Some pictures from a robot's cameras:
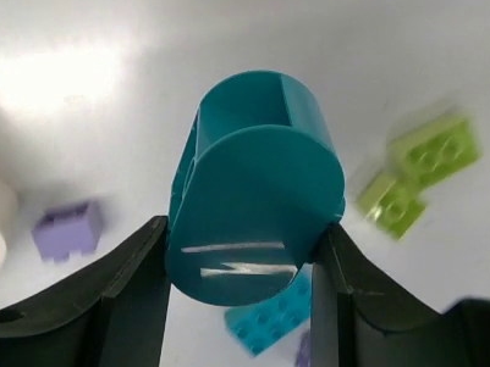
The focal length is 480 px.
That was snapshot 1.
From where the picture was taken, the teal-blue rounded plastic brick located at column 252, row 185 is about 12.1cm away.
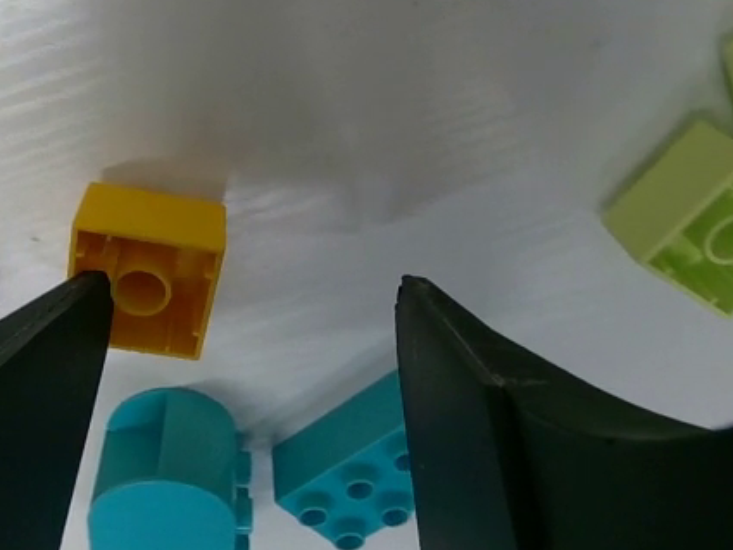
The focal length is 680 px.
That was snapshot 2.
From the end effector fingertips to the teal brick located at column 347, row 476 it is 6.9cm.
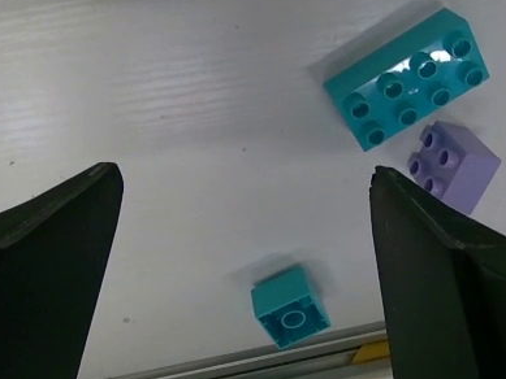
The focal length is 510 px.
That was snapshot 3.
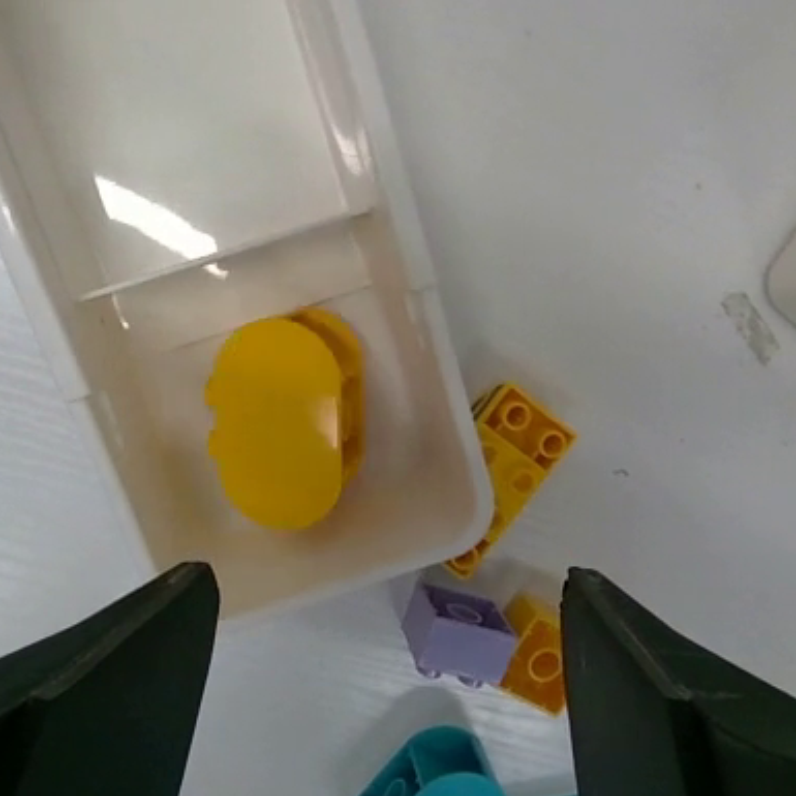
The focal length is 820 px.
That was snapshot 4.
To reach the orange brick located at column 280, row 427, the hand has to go left.
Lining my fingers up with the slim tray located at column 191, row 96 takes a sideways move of 6.0cm left.
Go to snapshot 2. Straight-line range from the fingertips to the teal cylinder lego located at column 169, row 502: 6.1cm.
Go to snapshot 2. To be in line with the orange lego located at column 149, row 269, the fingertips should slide 1.9cm left.
